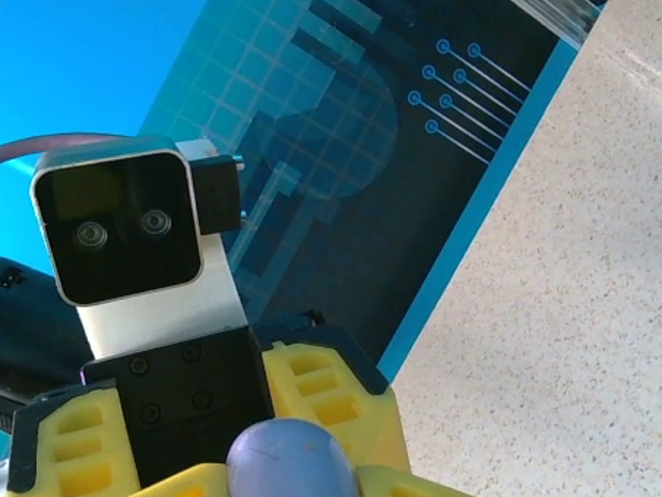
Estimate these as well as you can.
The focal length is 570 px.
The segment joining the surface at [539, 446] and the surface at [652, 161] has a length of 0.263 m.
The distance between the lens and the surface at [539, 446] is 0.457 m.
In this photo, of the surface at [418, 145] and the surface at [461, 312], the one closer to the camera is the surface at [461, 312].
Of the surface at [393, 298] and the surface at [449, 467], the shallower in depth is the surface at [449, 467].
Depth-wise, the surface at [472, 22] exceeds the surface at [652, 161] by 0.246 m.
The surface at [418, 145] and the surface at [461, 312] sit about 0.236 m from each other.
Measured point to point, the surface at [393, 298] and the surface at [472, 22] are 0.370 m apart.
